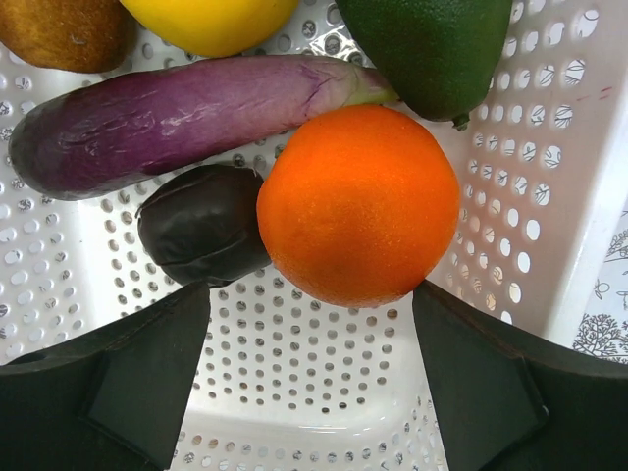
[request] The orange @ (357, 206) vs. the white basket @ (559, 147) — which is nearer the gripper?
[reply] orange
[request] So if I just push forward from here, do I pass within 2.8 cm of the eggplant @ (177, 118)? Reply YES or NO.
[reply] NO.
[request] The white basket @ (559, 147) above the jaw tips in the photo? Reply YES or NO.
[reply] YES.
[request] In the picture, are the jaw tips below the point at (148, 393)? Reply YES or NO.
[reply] NO.
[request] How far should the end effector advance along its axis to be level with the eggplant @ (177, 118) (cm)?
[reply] 4.7
